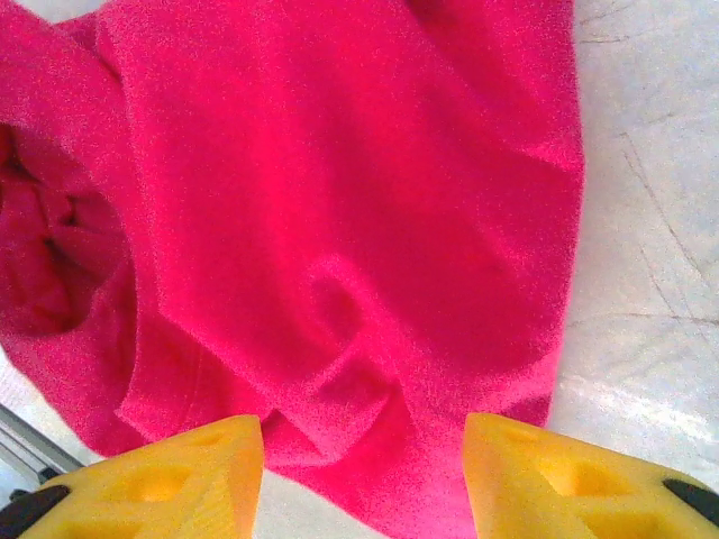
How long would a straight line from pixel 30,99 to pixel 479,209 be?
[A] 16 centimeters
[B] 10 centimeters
[A]
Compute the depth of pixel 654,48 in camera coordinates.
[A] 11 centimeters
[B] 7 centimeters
[A]
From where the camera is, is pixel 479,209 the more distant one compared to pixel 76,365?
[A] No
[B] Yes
[A]
